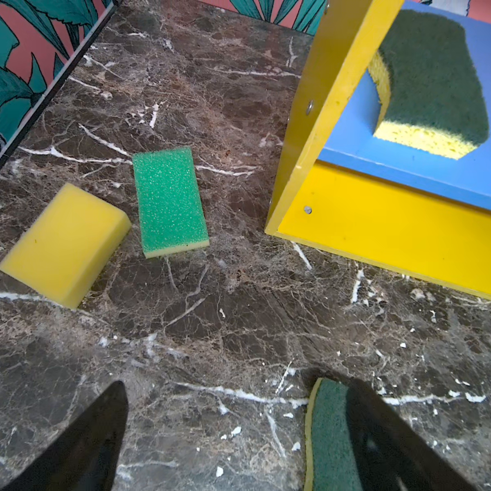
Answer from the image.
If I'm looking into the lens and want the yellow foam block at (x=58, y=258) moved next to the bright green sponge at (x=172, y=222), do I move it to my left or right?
left

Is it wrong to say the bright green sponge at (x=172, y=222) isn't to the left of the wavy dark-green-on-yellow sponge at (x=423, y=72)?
yes

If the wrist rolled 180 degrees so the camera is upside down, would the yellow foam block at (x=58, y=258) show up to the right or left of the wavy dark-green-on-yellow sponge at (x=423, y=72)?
right

